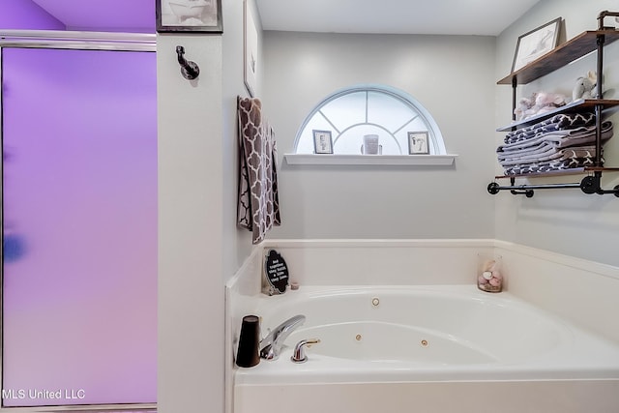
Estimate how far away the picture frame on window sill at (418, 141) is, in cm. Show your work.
Endpoints: (418, 131), (418, 155)
True span ≈ 17.0 cm
Span in the image = 155 − 131 = 24 px
Focal length ≈ 320 px
Depth = focal length × true span ÷ span in the image = 320 × 17.0 ÷ 24 = 226.7 cm
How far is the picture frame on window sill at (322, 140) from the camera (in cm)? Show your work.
Endpoints: (322, 130), (322, 154)
True span ≈ 17.1 cm
Span in the image = 154 − 130 = 24 px
Depth = focal length × true span ÷ span in the image = 320 × 17.1 ÷ 24 = 228.0 cm
